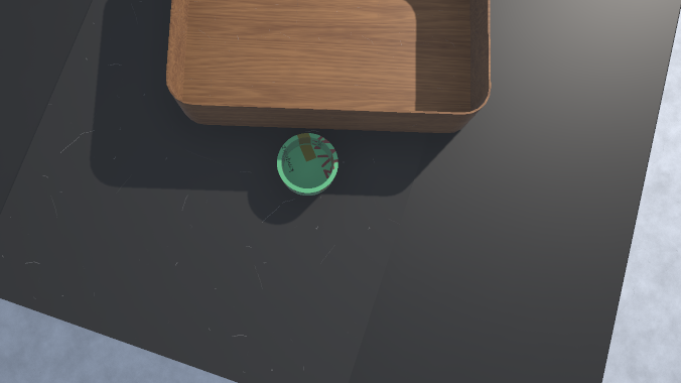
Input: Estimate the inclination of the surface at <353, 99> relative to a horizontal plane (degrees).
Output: 0
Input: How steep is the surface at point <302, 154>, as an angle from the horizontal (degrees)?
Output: 0
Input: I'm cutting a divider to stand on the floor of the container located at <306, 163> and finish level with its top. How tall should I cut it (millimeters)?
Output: 20
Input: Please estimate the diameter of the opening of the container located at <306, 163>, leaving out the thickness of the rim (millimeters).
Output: 46
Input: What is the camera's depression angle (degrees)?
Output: 79
